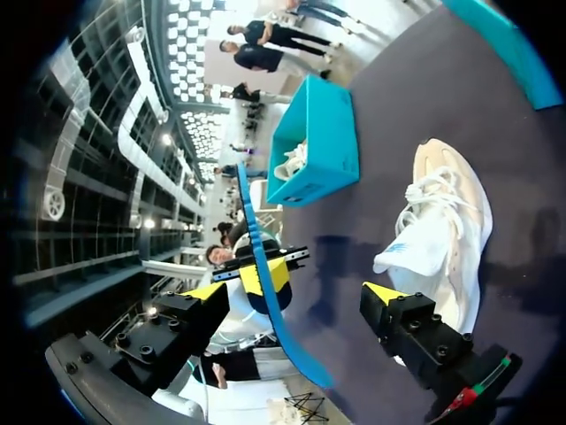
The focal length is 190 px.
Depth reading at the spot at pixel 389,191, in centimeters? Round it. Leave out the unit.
32
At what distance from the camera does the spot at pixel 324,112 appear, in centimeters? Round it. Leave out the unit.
40
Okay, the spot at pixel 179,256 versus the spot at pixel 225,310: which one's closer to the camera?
spot at pixel 225,310
